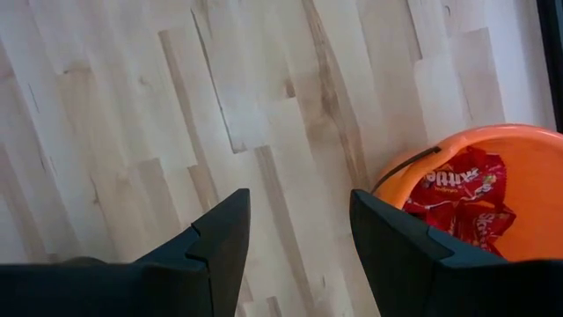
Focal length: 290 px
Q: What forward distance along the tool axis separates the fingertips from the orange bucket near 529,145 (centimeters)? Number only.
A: 10.1
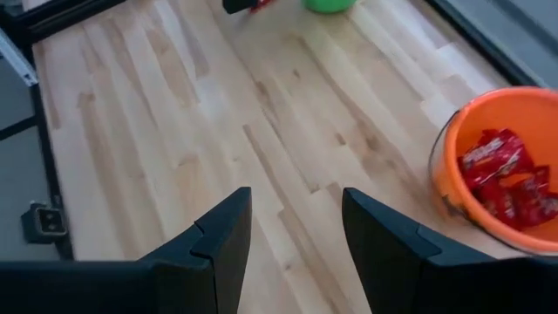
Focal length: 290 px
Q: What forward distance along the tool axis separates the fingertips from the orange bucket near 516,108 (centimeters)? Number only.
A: 22.0
